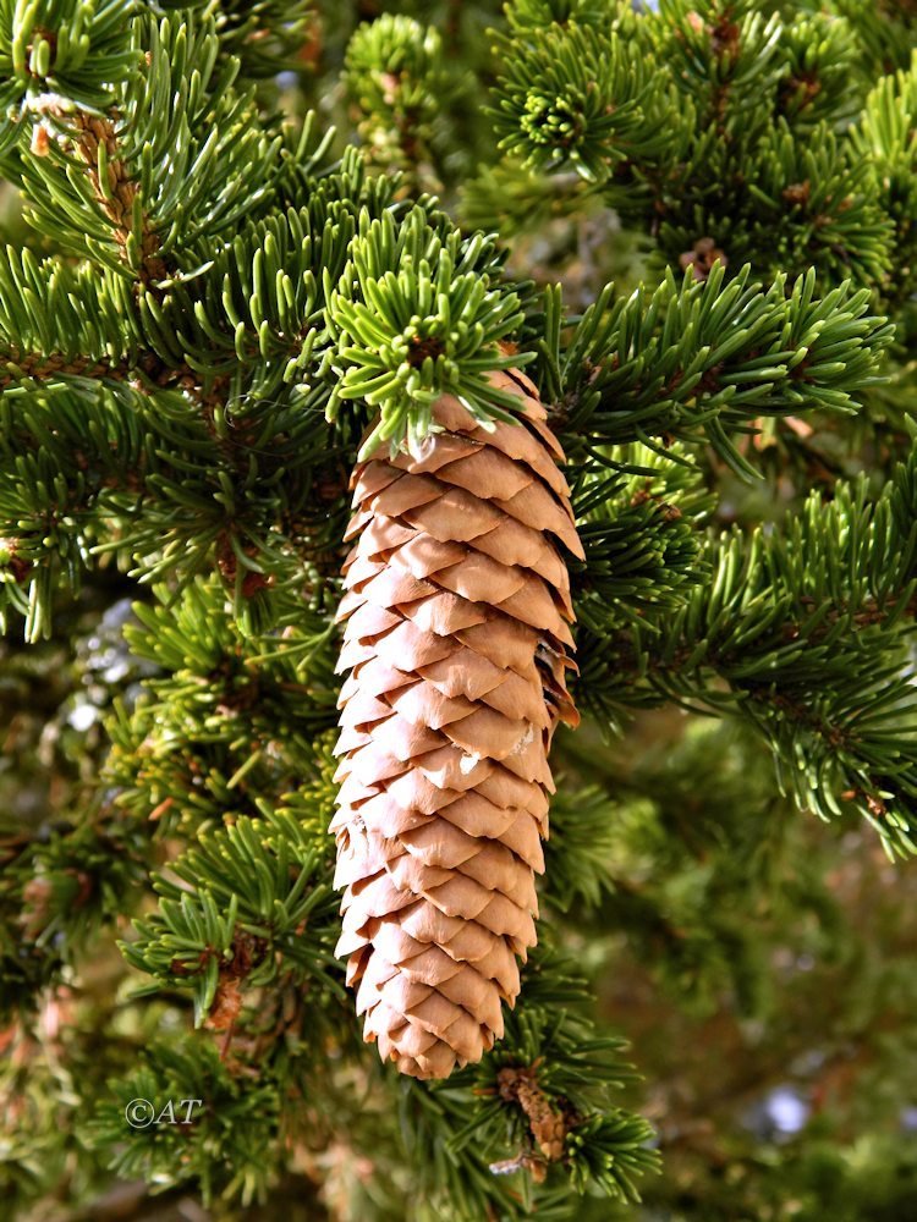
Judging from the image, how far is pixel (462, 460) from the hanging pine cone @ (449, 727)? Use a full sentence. The vector from pixel (462, 460) to the hanging pine cone @ (449, 727) has a length of 46mm.
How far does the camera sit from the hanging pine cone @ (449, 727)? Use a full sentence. The depth of the hanging pine cone @ (449, 727) is 296mm.
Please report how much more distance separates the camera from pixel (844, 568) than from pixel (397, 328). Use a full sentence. The difference in camera distance, pixel (844, 568) minus pixel (397, 328), is 71mm.
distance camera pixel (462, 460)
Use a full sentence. Looking through the camera, pixel (462, 460) is about 299mm away.
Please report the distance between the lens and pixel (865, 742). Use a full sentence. In this image, the depth of pixel (865, 742) is roughly 336mm.
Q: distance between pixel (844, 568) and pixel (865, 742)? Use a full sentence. The Euclidean distance from pixel (844, 568) to pixel (865, 742) measures 35mm.
